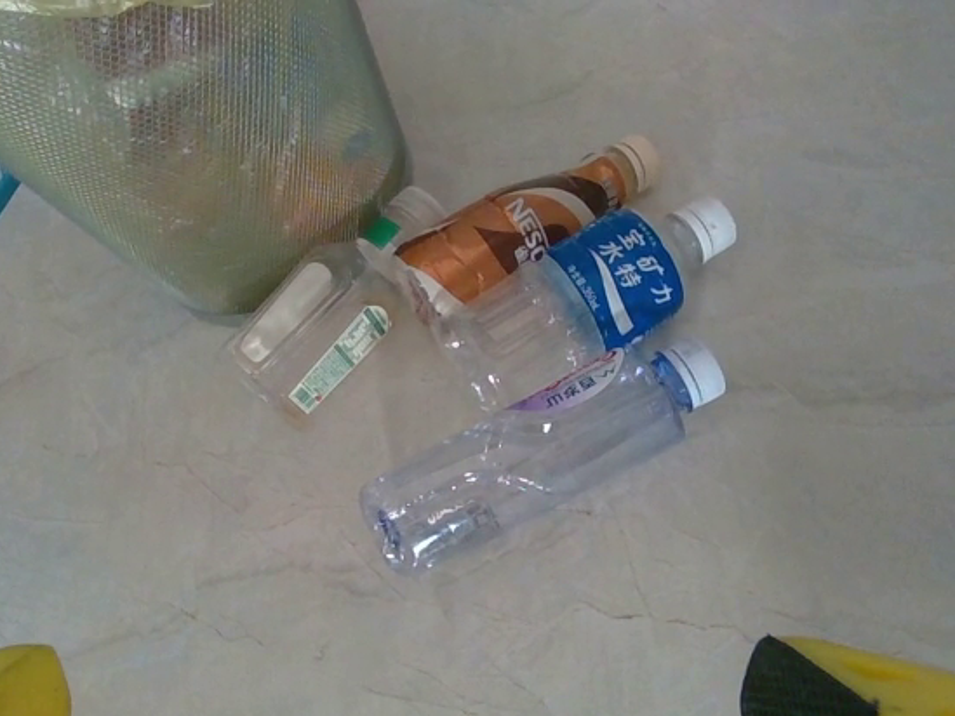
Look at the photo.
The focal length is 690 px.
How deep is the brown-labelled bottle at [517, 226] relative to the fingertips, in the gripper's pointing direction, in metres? 0.313m
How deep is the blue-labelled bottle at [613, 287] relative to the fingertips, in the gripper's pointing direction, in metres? 0.260m
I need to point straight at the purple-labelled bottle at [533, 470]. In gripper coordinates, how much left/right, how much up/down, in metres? right: 0.065m; down: 0.096m
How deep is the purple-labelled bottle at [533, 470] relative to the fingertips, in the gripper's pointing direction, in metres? 0.219m
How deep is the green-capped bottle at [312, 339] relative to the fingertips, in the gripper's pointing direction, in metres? 0.345m
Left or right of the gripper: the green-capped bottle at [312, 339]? left
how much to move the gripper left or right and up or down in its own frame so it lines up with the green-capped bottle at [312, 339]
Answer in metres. left: 0.055m; down: 0.074m
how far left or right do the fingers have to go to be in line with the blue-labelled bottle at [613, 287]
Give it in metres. right: 0.105m
